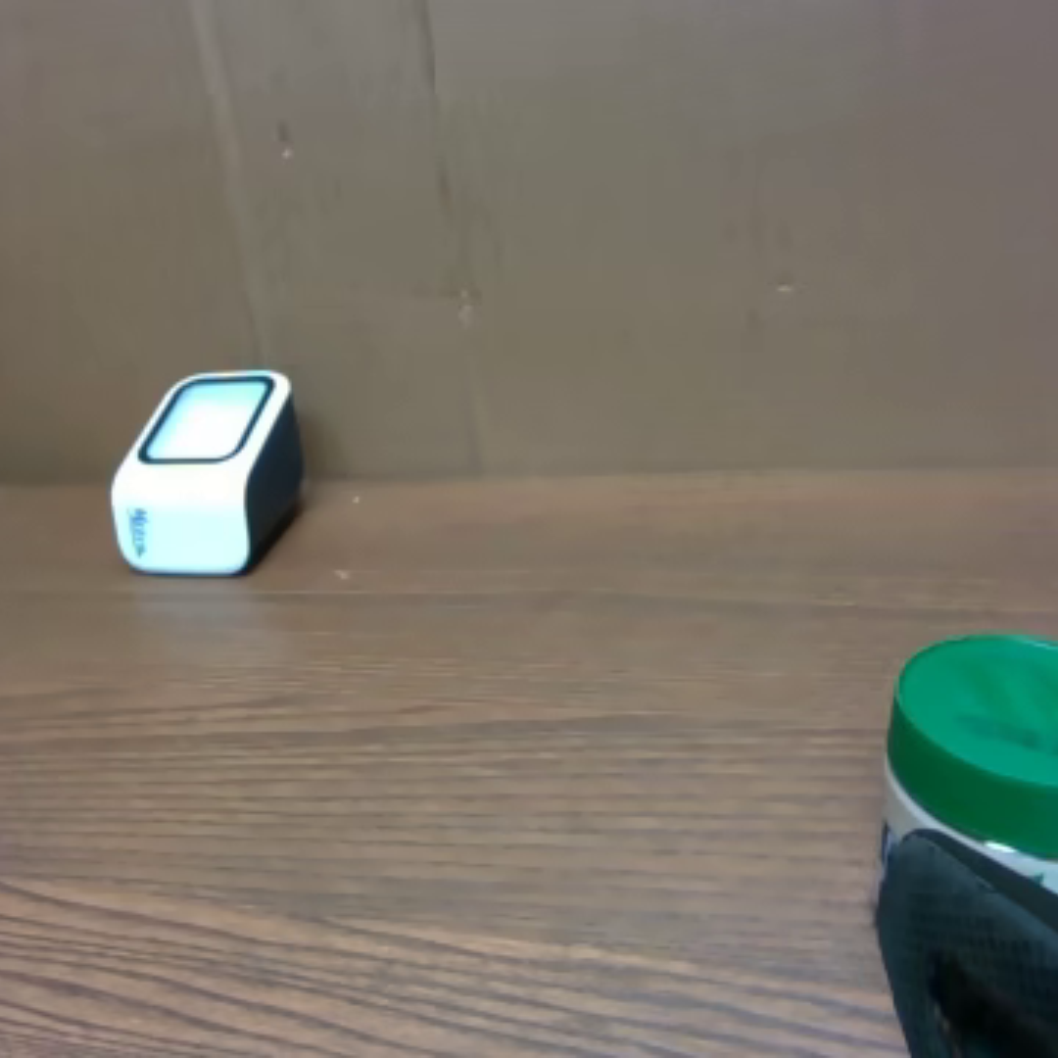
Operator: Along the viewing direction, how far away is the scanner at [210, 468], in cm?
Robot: Looks like 56.0 cm.
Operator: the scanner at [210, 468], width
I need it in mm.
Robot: I'd say 116 mm.
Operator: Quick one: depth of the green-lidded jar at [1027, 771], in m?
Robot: 0.235 m.
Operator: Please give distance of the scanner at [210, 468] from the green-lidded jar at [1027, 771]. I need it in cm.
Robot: Approximately 43.7 cm.
